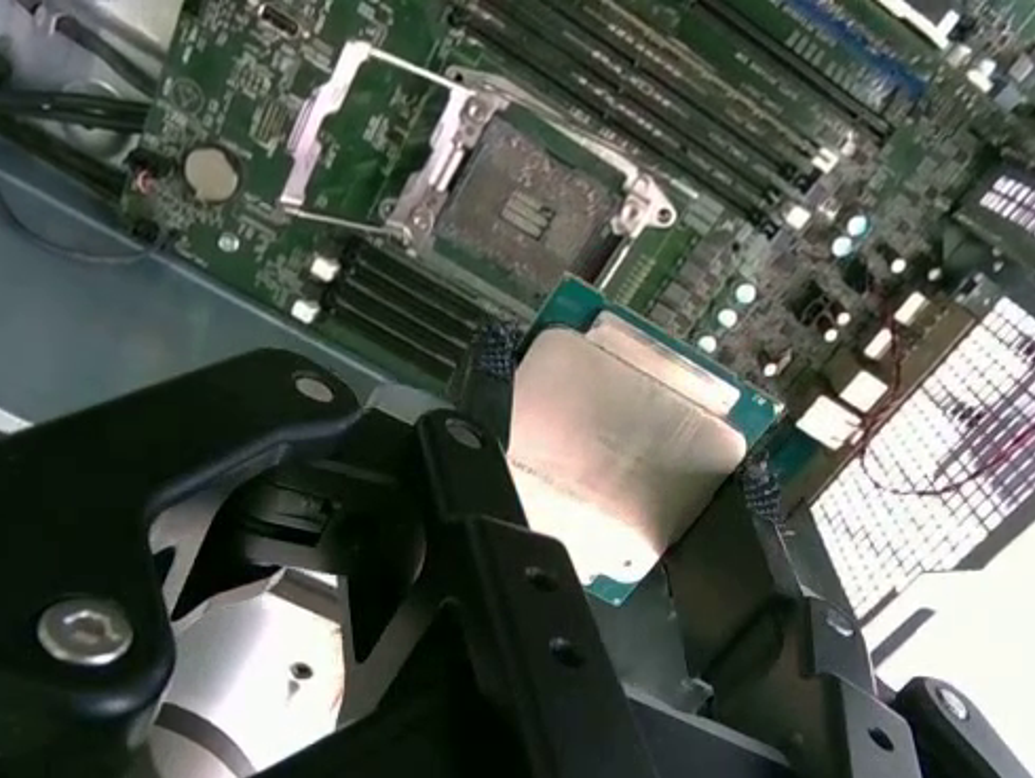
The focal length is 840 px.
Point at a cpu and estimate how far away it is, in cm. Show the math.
Position in the image: (617, 449)
Endpoints: (520, 362), (699, 511)
Apparent size = √((699 - 520)² + (511 - 362)²) = 233 px
Physical size ≈ 4.2 cm
Depth = focal length · physical size / apparent size = 840 · 4.2 / 233 = 15.1 cm
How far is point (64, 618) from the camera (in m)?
0.063
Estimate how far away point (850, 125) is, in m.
0.313
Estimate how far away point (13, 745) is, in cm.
5.9
